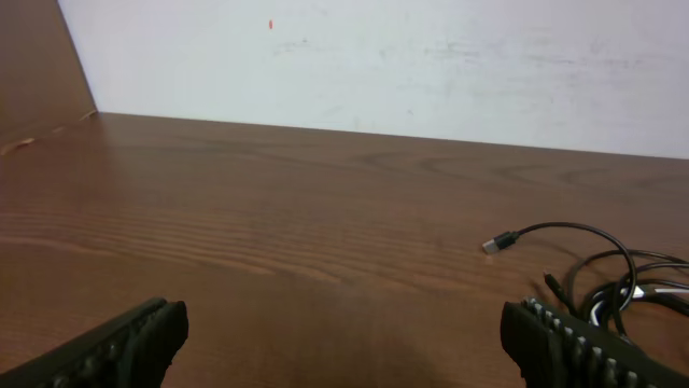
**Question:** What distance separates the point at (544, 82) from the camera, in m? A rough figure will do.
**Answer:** 0.54m.

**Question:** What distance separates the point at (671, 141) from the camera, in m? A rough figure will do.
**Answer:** 0.56m.

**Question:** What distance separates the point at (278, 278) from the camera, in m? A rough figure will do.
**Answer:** 0.32m.

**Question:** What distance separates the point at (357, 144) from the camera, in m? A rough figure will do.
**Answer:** 0.57m.

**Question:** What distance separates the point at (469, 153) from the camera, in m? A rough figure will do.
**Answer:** 0.56m.

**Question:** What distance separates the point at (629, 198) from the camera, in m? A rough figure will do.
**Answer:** 0.46m.

